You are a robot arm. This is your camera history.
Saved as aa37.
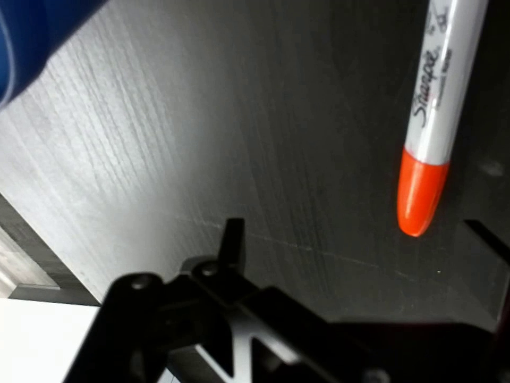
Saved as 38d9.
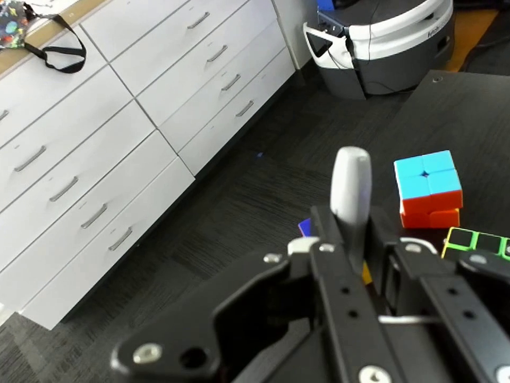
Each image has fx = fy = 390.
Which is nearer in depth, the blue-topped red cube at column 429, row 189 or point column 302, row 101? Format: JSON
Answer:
{"answer": "blue-topped red cube at column 429, row 189"}
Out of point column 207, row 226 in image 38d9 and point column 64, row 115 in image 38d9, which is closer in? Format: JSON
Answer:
{"answer": "point column 64, row 115 in image 38d9"}
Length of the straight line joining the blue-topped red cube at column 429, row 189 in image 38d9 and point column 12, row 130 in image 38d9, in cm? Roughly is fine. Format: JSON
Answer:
{"answer_cm": 137}
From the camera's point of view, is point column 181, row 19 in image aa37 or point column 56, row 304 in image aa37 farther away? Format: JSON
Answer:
{"answer": "point column 56, row 304 in image aa37"}
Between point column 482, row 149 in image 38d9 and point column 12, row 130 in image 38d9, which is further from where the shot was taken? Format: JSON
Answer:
{"answer": "point column 12, row 130 in image 38d9"}
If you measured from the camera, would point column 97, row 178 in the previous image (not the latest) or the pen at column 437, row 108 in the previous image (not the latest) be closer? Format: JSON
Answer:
{"answer": "pen at column 437, row 108 in the previous image (not the latest)"}
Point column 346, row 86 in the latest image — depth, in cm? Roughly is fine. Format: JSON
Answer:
{"answer_cm": 193}
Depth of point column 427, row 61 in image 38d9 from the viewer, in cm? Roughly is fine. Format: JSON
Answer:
{"answer_cm": 173}
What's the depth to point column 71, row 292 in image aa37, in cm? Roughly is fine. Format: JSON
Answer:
{"answer_cm": 255}
